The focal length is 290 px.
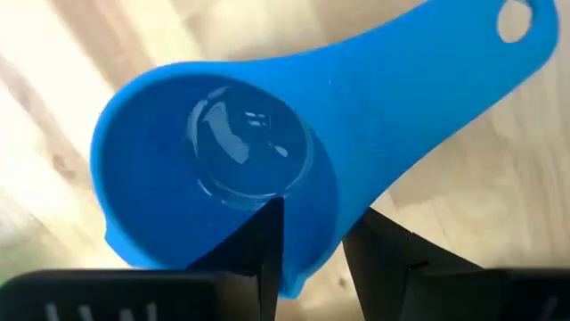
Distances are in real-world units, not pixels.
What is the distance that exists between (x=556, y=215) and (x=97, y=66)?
0.217m

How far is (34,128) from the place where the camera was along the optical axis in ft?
0.467

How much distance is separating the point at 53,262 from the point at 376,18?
22.7 cm

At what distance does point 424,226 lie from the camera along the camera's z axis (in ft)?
0.463

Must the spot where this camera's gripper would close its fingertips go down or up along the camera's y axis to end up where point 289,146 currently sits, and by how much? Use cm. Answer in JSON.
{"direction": "up", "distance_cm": 2.6}

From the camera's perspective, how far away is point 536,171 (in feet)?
0.406

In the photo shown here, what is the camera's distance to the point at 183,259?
10.5 centimetres

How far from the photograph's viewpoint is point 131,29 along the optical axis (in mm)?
118

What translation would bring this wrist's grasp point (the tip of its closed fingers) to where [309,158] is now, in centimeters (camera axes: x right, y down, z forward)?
(0.0, -2.1, 1.8)

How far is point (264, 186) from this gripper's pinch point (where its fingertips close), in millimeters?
34

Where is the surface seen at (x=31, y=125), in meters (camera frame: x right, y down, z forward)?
(-0.127, -0.019, 0.142)

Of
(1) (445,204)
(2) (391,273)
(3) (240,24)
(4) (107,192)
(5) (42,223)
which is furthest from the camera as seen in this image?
(5) (42,223)

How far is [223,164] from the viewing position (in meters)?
0.132

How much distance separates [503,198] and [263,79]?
126mm

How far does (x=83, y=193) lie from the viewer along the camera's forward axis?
0.155 metres

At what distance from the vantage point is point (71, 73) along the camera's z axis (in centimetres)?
12.8

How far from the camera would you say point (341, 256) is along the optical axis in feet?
0.512

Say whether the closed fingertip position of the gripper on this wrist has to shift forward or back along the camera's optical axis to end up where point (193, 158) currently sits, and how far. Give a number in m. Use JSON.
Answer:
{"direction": "forward", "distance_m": 0.020}

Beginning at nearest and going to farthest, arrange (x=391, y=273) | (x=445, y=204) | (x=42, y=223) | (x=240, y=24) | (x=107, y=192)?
(x=391, y=273), (x=107, y=192), (x=240, y=24), (x=445, y=204), (x=42, y=223)

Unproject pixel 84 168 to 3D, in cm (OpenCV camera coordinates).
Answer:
(-10.5, 0.3, 14.8)

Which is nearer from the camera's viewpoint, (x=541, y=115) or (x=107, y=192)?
(x=107, y=192)

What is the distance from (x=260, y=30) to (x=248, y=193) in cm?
7.1

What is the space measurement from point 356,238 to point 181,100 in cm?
7.7

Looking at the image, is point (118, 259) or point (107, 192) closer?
point (107, 192)

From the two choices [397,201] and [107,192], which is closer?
[107,192]

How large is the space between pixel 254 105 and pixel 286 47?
2.6 cm

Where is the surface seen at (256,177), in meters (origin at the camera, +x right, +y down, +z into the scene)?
(-0.015, 0.007, 0.134)
